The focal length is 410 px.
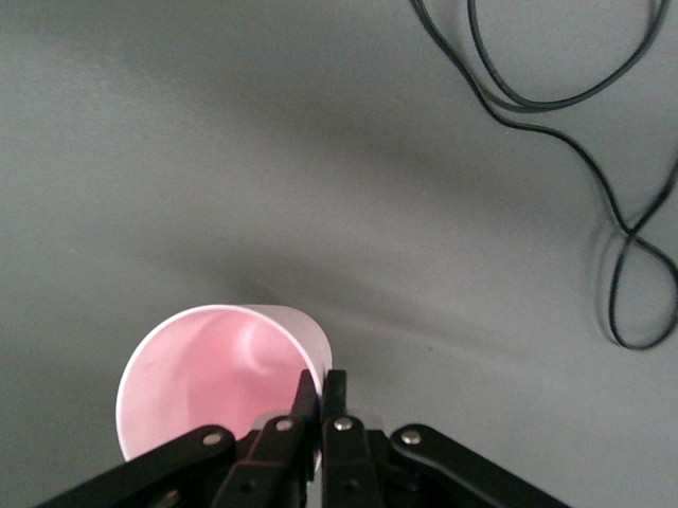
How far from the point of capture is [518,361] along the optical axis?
275 mm

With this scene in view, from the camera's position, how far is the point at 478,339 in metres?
0.275

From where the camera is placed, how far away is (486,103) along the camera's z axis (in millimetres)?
257

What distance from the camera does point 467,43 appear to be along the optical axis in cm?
25.7

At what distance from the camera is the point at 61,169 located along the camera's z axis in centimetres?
28.5

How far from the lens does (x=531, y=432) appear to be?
0.915 feet

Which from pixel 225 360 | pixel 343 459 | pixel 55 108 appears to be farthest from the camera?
pixel 55 108

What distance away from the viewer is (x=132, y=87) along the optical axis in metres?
0.275

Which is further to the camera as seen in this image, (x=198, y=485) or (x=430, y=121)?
(x=430, y=121)

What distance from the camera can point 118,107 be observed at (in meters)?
0.277

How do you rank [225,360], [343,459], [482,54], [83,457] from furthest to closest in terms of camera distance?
[83,457] > [482,54] > [225,360] > [343,459]

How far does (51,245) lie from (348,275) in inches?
8.42

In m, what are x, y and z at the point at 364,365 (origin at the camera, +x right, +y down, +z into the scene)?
(0.016, 0.076, 0.283)

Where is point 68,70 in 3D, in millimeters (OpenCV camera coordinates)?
(-187, -127, 277)

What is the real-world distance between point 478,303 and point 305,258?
11.9 cm

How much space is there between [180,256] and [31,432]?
0.599 feet

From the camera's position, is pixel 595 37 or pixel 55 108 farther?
pixel 55 108

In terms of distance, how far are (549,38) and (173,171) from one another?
10.16 inches

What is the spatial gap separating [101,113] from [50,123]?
0.038 metres

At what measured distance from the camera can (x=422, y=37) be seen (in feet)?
0.847

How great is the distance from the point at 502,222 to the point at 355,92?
128 millimetres

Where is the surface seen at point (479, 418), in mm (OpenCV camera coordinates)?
(95, 112, 281)

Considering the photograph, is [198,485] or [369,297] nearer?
[198,485]
